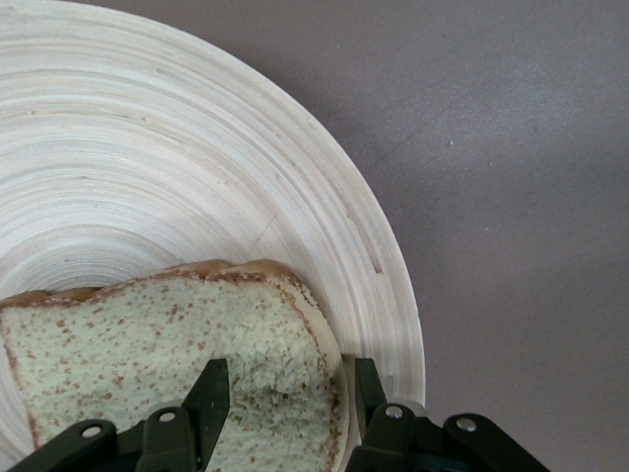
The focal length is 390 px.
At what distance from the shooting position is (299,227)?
0.512ft

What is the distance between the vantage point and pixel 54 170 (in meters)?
0.167

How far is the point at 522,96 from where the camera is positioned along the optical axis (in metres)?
0.178

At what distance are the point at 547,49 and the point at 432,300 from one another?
12.7 centimetres

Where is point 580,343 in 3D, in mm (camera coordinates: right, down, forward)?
(128, 52, 187)

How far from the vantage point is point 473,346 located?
18.9 cm

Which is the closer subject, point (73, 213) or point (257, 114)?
point (257, 114)

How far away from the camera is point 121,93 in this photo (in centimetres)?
15.2

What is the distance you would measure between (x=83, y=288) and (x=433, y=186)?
0.557 feet

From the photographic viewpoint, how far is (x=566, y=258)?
0.184 m

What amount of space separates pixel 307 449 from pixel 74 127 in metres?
0.160

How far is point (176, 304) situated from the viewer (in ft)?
0.510

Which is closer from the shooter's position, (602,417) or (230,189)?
(230,189)

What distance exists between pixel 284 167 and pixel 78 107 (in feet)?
0.285

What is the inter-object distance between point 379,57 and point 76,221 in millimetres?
157

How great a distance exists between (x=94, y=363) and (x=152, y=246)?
2.10 inches

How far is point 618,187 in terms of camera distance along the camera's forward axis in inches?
7.08

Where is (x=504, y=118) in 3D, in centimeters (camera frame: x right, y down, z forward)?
(8.8, -5.4, 18.0)

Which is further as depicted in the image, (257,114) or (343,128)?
(343,128)

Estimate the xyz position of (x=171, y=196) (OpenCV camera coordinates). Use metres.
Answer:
(-0.062, -0.017, 0.168)

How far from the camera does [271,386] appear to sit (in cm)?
15.2
